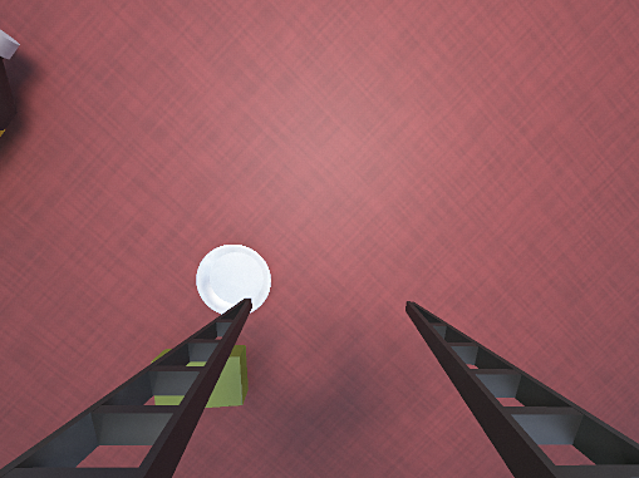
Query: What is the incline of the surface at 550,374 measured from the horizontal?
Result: 0 degrees
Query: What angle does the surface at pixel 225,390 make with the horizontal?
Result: 0 degrees
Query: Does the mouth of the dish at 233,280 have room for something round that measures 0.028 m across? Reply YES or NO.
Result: YES
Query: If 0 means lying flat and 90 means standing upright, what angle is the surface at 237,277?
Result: 0 degrees
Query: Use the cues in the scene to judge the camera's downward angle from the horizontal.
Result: 84 degrees
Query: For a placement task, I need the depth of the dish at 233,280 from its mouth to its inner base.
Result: 0.008 m
